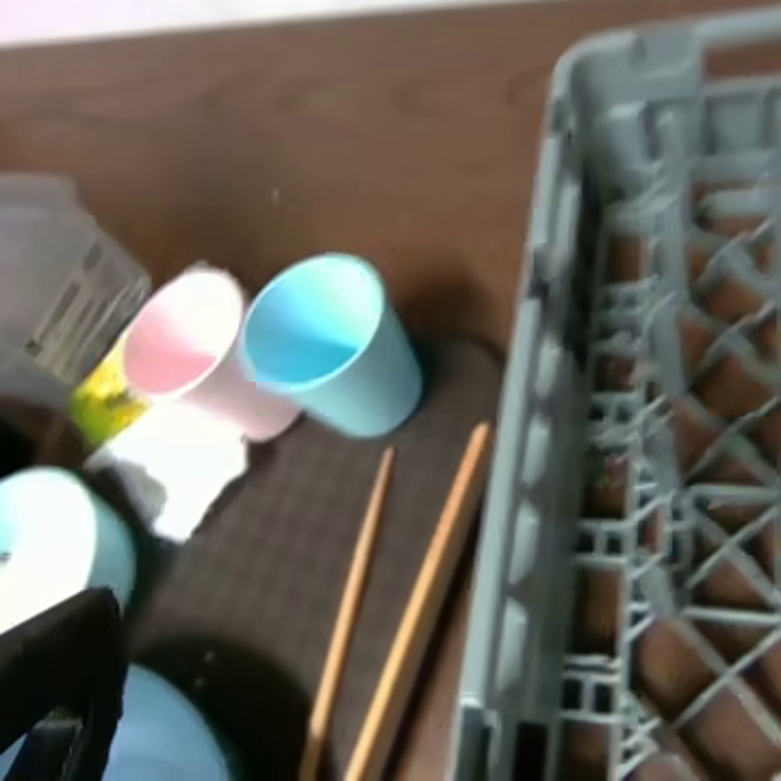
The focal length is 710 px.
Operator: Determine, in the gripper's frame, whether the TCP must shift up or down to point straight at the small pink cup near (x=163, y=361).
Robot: down
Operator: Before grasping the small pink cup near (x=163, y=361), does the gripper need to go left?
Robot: yep
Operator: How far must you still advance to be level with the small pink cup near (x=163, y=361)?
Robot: ~28.4 cm
